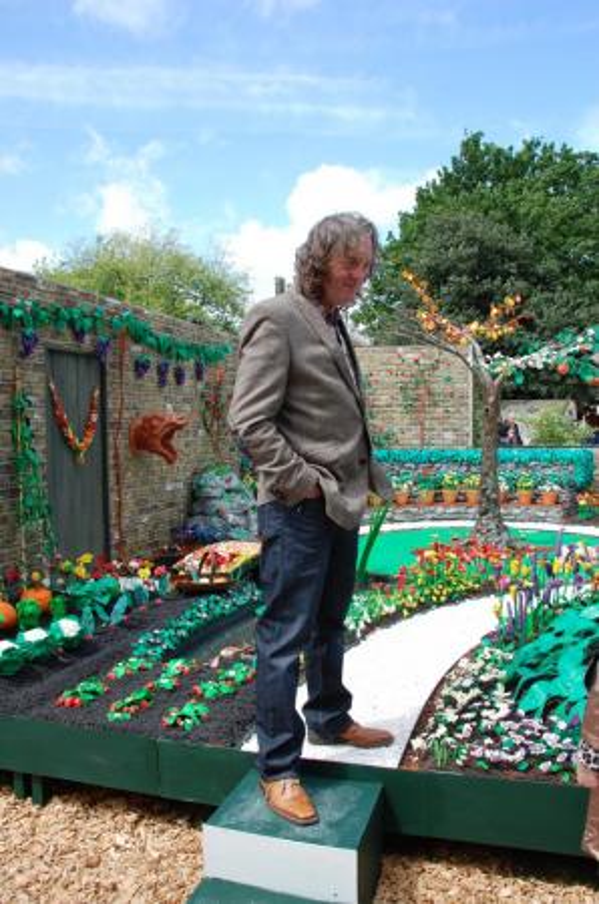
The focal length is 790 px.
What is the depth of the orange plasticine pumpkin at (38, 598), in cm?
458.8
